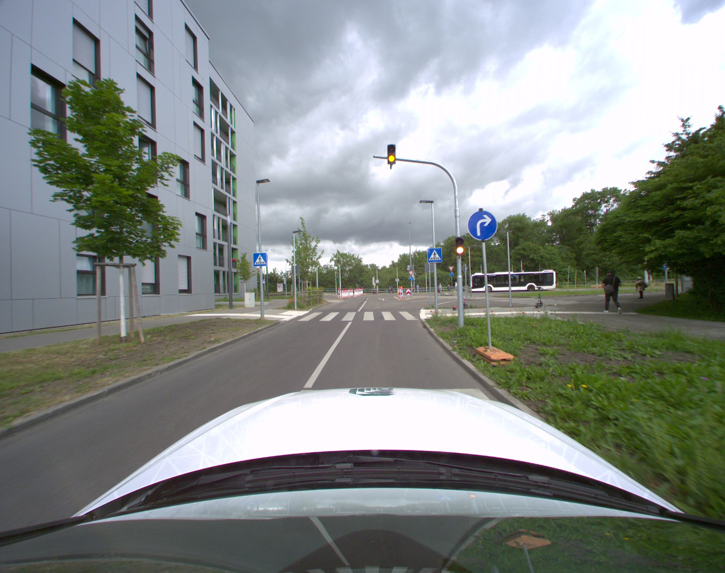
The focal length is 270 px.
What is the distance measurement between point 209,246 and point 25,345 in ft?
40.8

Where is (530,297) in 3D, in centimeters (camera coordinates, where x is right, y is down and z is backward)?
(1587, 118, -2641)

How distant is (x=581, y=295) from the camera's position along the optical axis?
27.2 m

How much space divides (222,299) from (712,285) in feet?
108

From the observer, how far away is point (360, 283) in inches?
2632

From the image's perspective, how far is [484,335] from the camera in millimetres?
6729

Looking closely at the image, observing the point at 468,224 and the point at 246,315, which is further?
the point at 246,315

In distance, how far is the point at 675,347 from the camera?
505cm

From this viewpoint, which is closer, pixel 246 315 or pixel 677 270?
pixel 246 315

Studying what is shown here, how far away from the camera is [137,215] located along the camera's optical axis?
22.3 ft

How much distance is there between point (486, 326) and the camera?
7.85 metres

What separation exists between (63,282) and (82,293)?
122cm

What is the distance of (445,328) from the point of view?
359 inches

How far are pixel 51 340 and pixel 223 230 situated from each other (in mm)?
28494

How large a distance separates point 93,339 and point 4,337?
3174mm

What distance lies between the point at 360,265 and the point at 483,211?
6331 cm

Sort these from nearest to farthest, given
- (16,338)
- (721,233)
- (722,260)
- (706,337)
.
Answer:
1. (706,337)
2. (721,233)
3. (16,338)
4. (722,260)

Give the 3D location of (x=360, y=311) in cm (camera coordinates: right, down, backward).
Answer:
(-46, 159, -1642)

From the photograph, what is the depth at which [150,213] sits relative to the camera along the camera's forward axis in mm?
7069

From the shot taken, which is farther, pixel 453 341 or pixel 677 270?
pixel 677 270

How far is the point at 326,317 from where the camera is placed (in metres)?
13.4

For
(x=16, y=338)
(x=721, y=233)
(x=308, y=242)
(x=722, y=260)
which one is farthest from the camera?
(x=308, y=242)

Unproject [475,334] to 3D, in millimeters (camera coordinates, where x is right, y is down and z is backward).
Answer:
(2742, 1232, -6863)
